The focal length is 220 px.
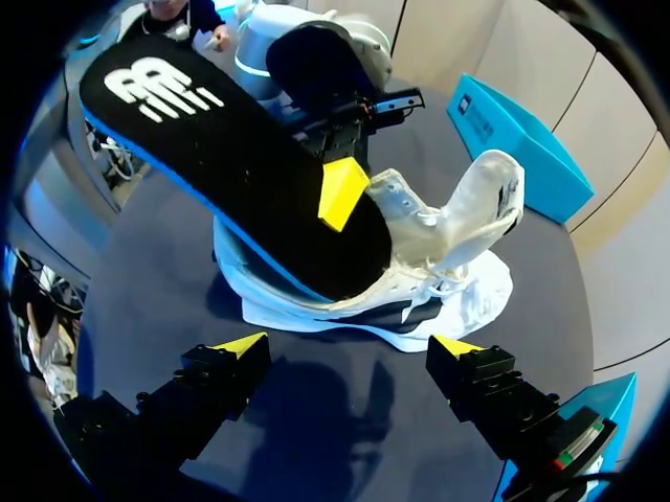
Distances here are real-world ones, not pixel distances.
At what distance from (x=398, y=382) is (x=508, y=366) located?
0.14m

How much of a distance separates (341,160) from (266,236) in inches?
2.44

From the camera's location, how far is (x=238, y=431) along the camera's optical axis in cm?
13.9

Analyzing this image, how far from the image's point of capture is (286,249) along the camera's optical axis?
9.7 cm

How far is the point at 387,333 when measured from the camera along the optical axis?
0.616 feet

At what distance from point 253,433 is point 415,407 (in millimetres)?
158

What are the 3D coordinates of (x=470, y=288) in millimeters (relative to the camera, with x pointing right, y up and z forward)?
(98, -25, 158)

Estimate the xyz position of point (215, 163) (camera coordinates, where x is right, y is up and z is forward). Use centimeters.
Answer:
(-4.9, 3.4, 6.4)

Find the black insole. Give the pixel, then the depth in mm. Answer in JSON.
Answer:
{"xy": [231, 168], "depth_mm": 71}

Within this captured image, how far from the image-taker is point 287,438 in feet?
0.48

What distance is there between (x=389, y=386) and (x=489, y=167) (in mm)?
199

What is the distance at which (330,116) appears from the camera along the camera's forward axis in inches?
5.22

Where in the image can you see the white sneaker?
(450, 263)

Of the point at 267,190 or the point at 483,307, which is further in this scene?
the point at 483,307

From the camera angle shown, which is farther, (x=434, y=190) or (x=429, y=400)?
(x=434, y=190)

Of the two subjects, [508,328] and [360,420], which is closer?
[360,420]

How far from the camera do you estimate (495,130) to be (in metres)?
0.29

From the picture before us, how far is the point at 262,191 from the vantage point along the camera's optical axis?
0.09 m

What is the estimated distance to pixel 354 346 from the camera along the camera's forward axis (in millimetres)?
197
